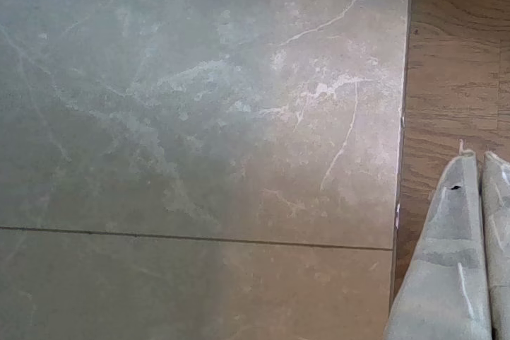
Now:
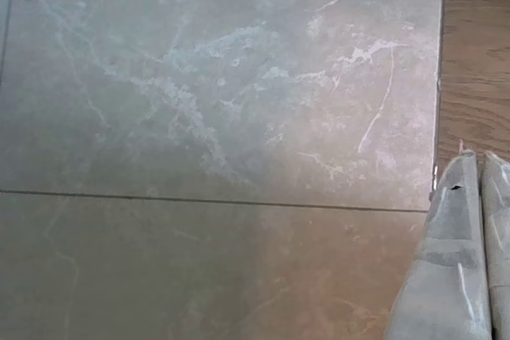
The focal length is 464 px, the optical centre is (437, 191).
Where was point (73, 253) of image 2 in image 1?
[31, 288]
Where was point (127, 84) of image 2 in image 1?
[89, 118]
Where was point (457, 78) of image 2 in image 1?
[421, 114]
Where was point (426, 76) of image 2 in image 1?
[390, 112]
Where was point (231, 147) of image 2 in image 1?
[192, 182]
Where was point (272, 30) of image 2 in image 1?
[236, 64]
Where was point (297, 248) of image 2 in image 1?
[257, 286]
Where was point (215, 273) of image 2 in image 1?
[175, 310]
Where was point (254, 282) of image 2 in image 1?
[214, 320]
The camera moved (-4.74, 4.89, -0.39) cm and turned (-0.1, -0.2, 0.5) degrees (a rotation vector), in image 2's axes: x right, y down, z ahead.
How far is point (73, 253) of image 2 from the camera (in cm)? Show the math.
Match in image 1: (31, 288)
Lens distortion: too large to triangulate
Depth ≈ 60.1 cm
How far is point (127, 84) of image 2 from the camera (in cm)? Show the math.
Match in image 1: (89, 118)
Lens distortion: too large to triangulate
Depth ≈ 61.7 cm
